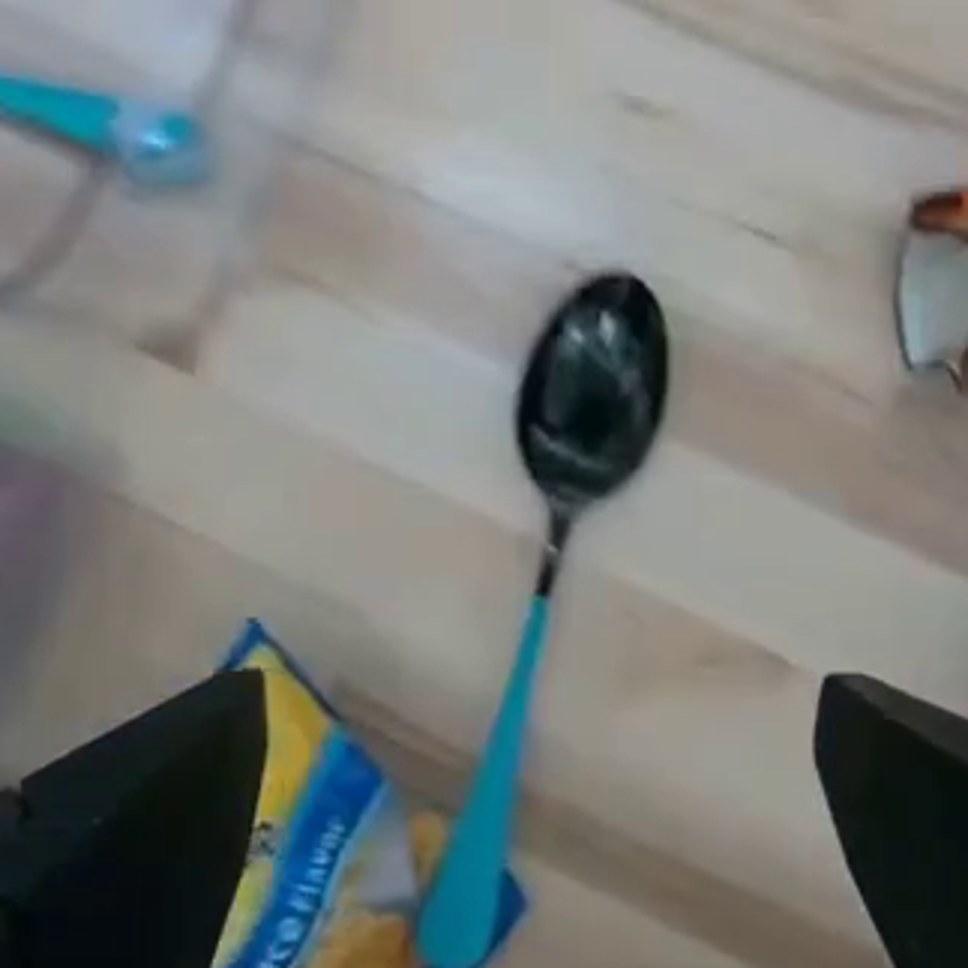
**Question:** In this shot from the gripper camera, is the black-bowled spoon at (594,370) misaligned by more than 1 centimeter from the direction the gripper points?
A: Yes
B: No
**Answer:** A

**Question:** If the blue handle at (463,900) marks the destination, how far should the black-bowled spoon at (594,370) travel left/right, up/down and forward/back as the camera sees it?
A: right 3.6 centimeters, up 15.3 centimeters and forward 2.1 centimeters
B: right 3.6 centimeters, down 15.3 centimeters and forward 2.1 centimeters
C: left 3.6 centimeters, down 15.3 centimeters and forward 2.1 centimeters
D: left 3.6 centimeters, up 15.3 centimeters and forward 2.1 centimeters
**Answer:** C

